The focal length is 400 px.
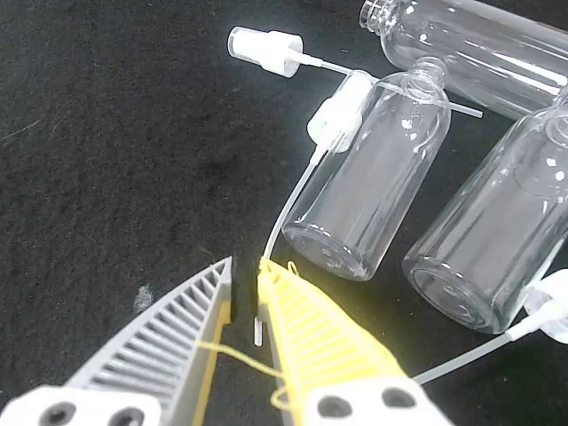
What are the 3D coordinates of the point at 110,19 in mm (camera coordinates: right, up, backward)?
(-124, 143, -309)

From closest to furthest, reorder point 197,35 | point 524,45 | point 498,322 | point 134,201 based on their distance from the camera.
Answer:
point 498,322 → point 524,45 → point 134,201 → point 197,35

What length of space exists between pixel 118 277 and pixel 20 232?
0.241 ft

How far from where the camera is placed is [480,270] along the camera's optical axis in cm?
14.5

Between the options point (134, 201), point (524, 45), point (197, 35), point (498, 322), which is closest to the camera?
point (498, 322)

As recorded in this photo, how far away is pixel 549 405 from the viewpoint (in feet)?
0.491

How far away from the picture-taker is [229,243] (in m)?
0.200

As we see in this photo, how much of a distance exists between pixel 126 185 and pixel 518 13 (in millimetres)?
259

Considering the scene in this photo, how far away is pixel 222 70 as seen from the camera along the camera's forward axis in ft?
0.847

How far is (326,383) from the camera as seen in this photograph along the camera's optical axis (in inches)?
3.29

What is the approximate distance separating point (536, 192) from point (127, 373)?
159 mm

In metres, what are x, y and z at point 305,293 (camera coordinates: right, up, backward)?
(0.010, -0.025, -0.117)

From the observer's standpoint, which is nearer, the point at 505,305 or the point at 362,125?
the point at 505,305

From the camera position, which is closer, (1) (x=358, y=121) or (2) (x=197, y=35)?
(1) (x=358, y=121)

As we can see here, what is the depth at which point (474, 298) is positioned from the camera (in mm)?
142

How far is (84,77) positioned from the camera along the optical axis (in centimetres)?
28.3

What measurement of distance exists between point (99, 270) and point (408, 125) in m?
0.166

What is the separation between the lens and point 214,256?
0.198 meters

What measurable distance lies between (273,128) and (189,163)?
0.171ft

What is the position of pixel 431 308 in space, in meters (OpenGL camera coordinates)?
(0.067, -0.043, -0.171)

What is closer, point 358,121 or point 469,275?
point 469,275

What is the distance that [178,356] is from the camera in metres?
0.090

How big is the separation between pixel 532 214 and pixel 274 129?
5.19 inches
